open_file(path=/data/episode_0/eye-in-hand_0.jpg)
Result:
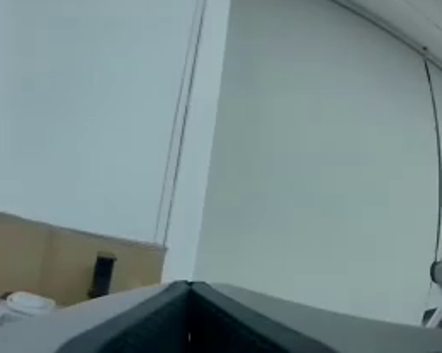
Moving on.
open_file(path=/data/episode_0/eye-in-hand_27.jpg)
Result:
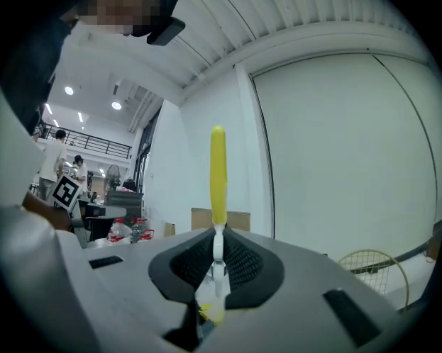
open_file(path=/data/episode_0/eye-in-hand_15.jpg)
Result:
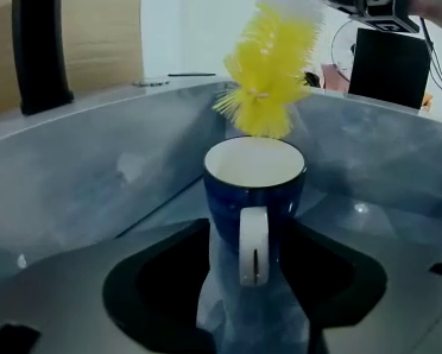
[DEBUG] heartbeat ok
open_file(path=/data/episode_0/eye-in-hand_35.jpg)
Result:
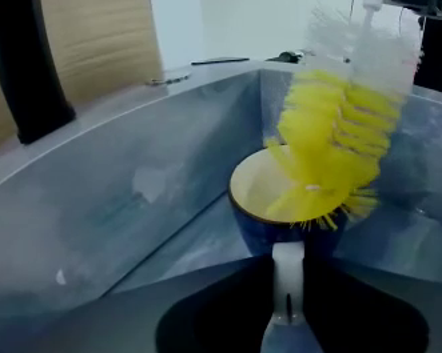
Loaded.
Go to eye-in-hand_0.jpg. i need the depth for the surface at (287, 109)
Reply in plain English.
The surface at (287, 109) sits about 47.3 inches away.
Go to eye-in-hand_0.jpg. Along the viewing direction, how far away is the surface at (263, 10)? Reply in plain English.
I'd estimate 48.9 inches.
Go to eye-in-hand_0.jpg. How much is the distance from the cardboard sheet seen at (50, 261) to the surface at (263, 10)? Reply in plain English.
roughly 58.8 inches
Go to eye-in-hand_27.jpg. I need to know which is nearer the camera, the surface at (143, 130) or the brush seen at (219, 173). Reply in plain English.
the brush seen at (219, 173)
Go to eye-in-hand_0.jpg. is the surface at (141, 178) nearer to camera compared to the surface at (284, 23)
Yes
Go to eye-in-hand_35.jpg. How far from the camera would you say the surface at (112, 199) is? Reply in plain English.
The surface at (112, 199) sits about 6.2 inches away.
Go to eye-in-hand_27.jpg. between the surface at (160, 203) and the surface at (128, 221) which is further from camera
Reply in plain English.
Looks like the surface at (160, 203).
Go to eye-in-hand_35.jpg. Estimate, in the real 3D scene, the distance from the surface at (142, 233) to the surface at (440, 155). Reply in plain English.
About 11.2 inches.
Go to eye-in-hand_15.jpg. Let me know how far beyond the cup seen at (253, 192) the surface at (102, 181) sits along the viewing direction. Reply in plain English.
It's 1.7 inches deeper.
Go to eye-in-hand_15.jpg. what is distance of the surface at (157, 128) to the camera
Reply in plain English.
Approximately 6.8 inches.
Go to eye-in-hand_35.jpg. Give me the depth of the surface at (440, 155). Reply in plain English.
Somewhere near 4.3 inches.
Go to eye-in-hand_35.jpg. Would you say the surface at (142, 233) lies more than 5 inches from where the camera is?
Yes
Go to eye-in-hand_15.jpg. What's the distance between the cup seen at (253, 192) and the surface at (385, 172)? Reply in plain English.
Close to 7.4 inches.
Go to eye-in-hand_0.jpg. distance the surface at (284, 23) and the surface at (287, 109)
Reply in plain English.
Somewhere around 21.3 inches.
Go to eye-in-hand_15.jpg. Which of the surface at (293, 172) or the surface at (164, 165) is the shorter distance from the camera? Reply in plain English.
The surface at (293, 172) sits closer.
